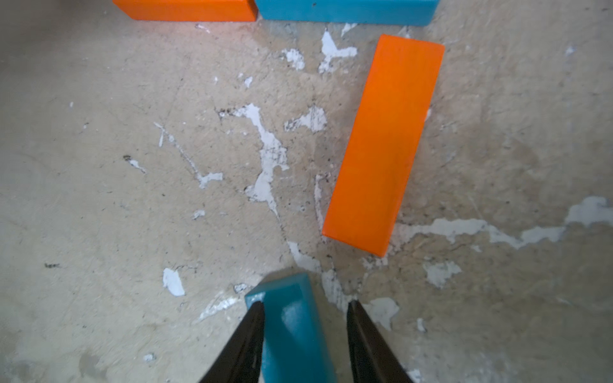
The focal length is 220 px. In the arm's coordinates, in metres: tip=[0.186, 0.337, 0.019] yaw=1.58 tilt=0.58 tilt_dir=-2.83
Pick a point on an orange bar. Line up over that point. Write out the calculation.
Orange bar: pixel (399, 89)
Where the gripper would land: (305, 314)
Error right in the picture ≈ 0.041 m
Error up in the picture ≈ 0.093 m
Picture right, in the arm's axes = (cos(yaw), sin(yaw)) = (cos(1.58), sin(1.58)) = (-0.009, 1.000)
Picture up, in the arm's axes = (-sin(yaw), cos(yaw)) = (-1.000, -0.009)
Move = error right × picture right + error up × picture up = 0.041 × (-0.009, 1.000) + 0.093 × (-1.000, -0.009) = (-0.093, 0.040) m
New position = tip + move = (0.186, 0.337) + (-0.093, 0.040) = (0.093, 0.377) m
Distance to move = √((-0.093)² + 0.040²) = 0.101 m
Lined up before the move (within 0.02 m)? 0.101 ≥ 0.02, so no
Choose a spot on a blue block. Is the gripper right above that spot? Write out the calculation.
Blue block: pixel (403, 12)
Where the gripper would land: (305, 314)
Error right in the picture ≈ 0.045 m
Error up in the picture ≈ 0.131 m
Picture right, in the arm's axes = (cos(yaw), sin(yaw)) = (cos(1.58), sin(1.58)) = (-0.009, 1.000)
Picture up, in the arm's axes = (-sin(yaw), cos(yaw)) = (-1.000, -0.009)
Move = error right × picture right + error up × picture up = 0.045 × (-0.009, 1.000) + 0.131 × (-1.000, -0.009) = (-0.131, 0.044) m
New position = tip + move = (0.186, 0.337) + (-0.131, 0.044) = (0.055, 0.381) m
Distance to move = √((-0.131)² + 0.044²) = 0.138 m
Lined up (within 0.02 m)? 0.138 ≥ 0.02, so no
